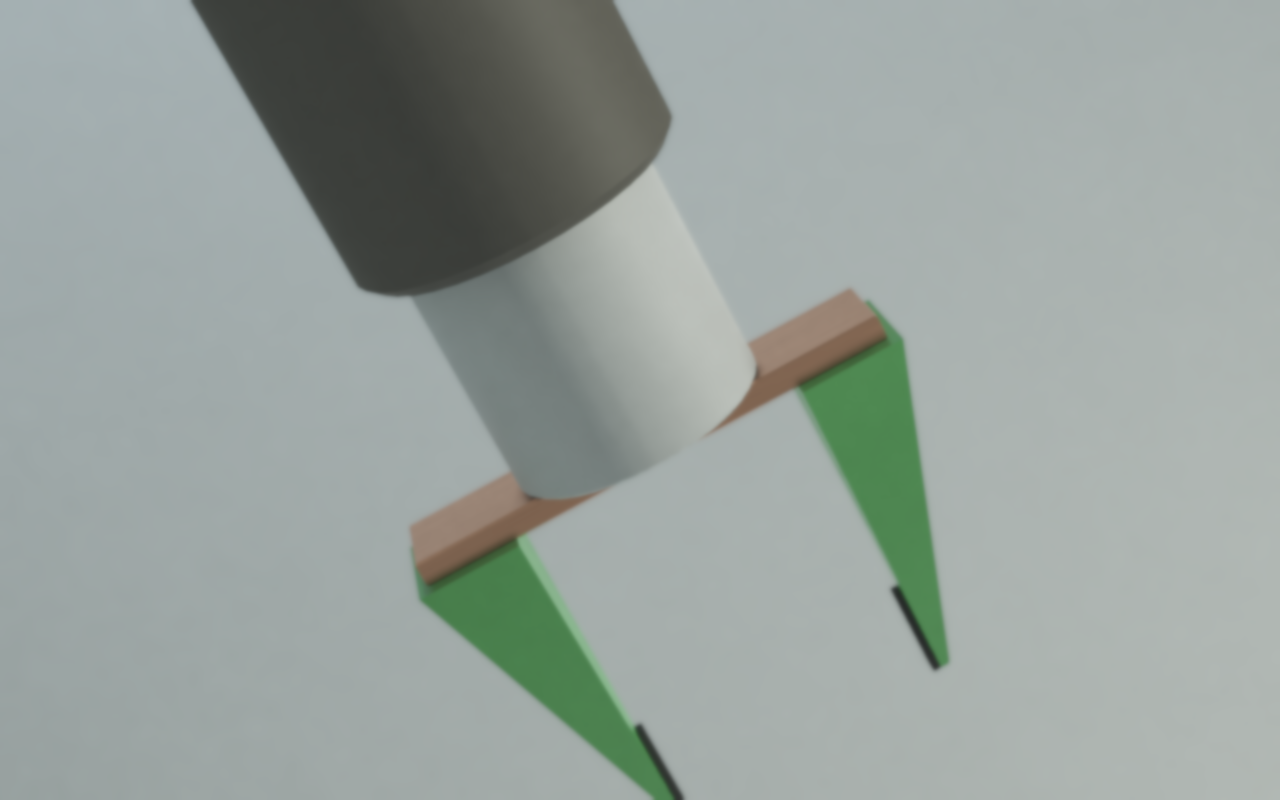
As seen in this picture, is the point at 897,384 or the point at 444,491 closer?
the point at 897,384

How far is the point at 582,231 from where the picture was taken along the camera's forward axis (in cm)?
47.2

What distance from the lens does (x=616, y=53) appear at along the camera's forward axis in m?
0.470

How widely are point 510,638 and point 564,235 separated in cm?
9.3

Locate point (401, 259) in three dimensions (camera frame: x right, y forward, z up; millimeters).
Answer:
(-46, 467, 27)

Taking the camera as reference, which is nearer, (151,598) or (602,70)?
(602,70)

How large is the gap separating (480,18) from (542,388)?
7.7cm

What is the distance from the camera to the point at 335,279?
3.561 feet

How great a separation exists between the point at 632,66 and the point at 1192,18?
2.587 ft

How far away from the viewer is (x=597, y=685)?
0.522m

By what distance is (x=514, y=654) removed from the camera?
514 mm

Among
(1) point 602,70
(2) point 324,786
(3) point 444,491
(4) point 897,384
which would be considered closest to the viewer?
(1) point 602,70

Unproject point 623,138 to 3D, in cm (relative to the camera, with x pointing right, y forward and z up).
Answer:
(-0.3, 46.7, 5.1)

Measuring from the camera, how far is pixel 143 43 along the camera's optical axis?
118.5 cm

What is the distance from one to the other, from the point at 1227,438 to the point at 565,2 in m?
0.636

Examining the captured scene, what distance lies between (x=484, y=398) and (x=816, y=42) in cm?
72.8

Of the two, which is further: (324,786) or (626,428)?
(324,786)

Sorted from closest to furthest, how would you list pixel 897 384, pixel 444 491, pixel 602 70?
1. pixel 602 70
2. pixel 897 384
3. pixel 444 491

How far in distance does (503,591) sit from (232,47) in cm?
12.7

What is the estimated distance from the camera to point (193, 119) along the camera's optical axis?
1.151 m

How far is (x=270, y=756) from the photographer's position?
926mm

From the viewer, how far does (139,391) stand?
104.2 centimetres

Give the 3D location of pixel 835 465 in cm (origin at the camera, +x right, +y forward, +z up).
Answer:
(4.3, 52.8, -1.4)
